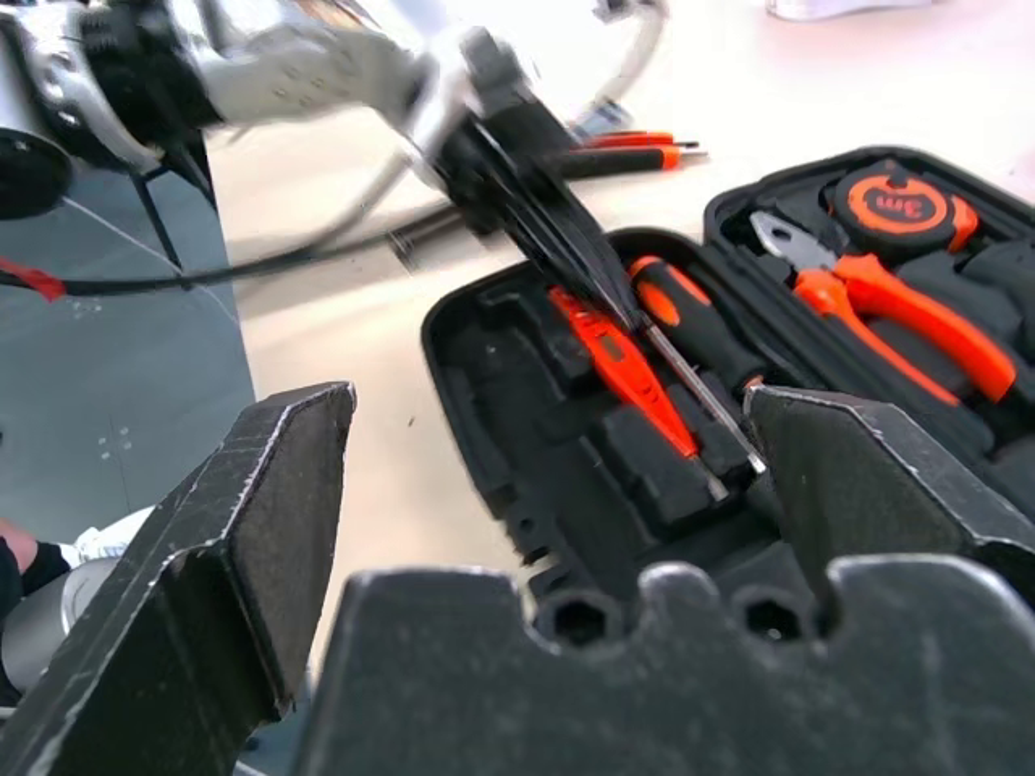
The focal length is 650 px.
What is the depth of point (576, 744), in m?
0.039
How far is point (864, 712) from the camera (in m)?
0.040
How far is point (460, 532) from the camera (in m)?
0.249
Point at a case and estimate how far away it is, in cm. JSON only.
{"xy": [599, 501], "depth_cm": 24.5}
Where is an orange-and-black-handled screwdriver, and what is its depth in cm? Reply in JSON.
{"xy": [676, 303], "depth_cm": 28.6}
